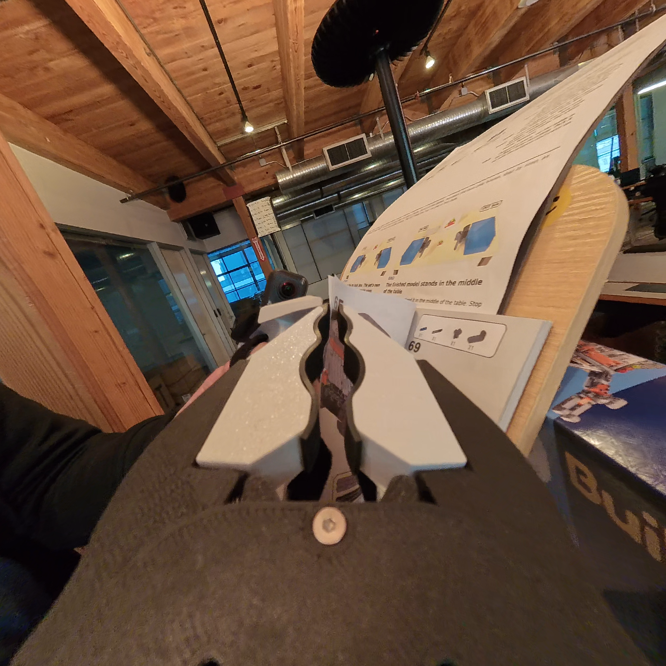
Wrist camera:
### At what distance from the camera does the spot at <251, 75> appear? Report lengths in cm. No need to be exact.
308 centimeters

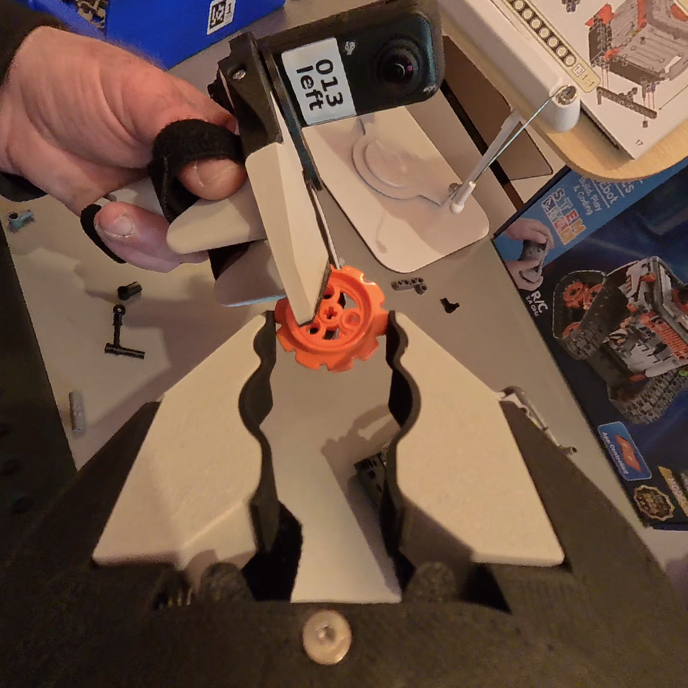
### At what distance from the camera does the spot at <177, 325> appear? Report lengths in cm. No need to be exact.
29 centimeters

